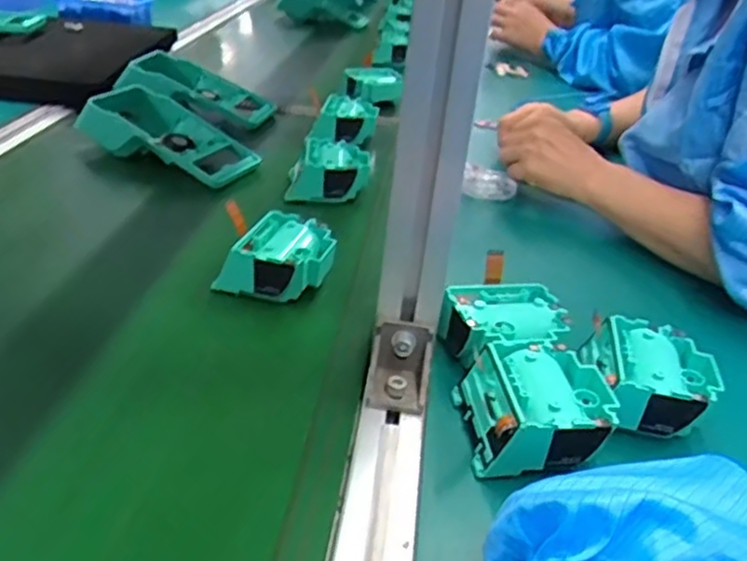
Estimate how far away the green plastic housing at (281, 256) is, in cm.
53.9
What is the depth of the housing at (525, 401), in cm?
40.6
